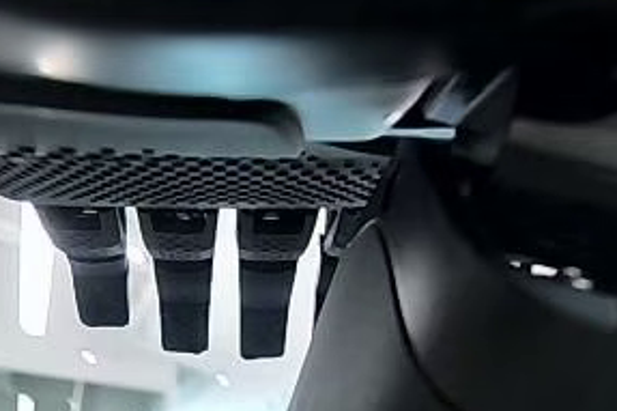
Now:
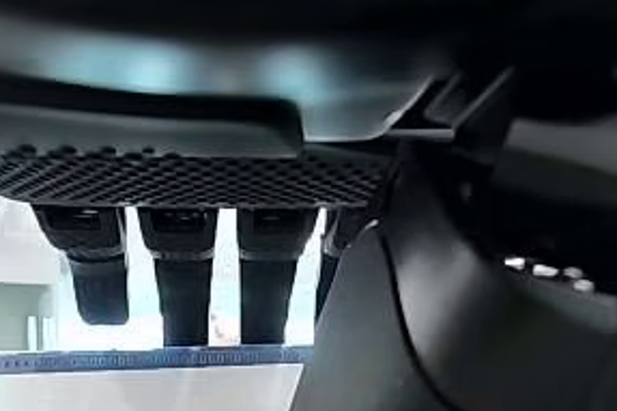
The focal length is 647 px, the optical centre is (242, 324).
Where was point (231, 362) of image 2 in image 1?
out of view
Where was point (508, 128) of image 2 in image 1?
on the gripper
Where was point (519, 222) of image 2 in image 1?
on the gripper
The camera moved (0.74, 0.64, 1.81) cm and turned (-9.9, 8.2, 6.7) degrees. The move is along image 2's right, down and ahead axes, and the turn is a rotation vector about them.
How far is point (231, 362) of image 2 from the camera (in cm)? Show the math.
Same point in image 1: out of view, so can't triangulate
Depth by eye: about 16.0 cm
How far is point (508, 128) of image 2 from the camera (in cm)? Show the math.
Same point in image 1: it moves with the camera, so can't triangulate
Depth by eye: about 5.2 cm
